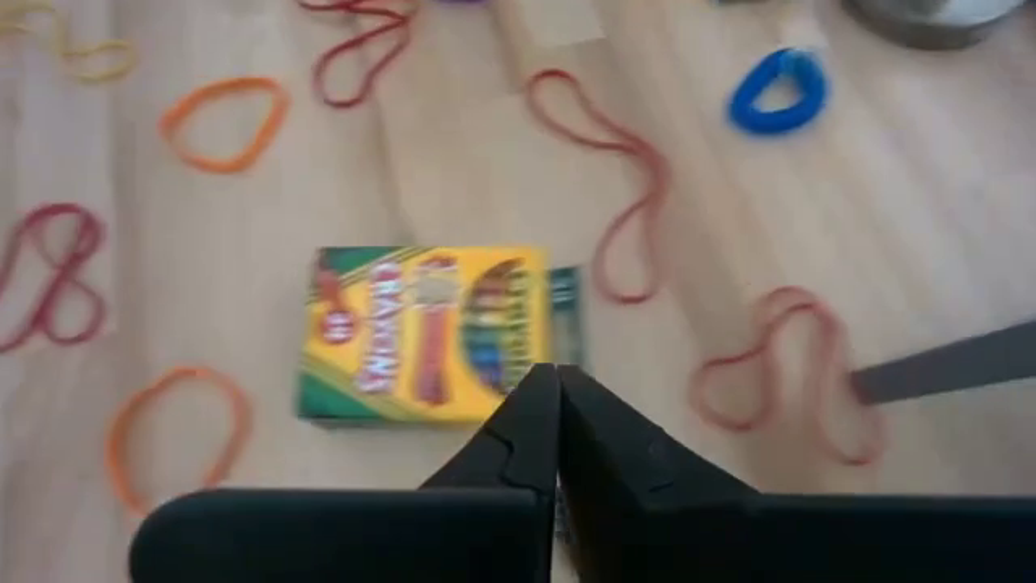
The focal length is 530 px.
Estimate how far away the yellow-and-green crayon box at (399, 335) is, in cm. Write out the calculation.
Actual size ≈ 9.6 cm
Edge pixels: (306, 335), (549, 335)
Size in the image = 549 - 306 = 243 px
Depth = focal length * actual size / size in the image = 530 * 9.6 / 243 = 20.9 cm
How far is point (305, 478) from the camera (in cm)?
21.5
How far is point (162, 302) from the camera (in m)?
0.242
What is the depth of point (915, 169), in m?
0.267
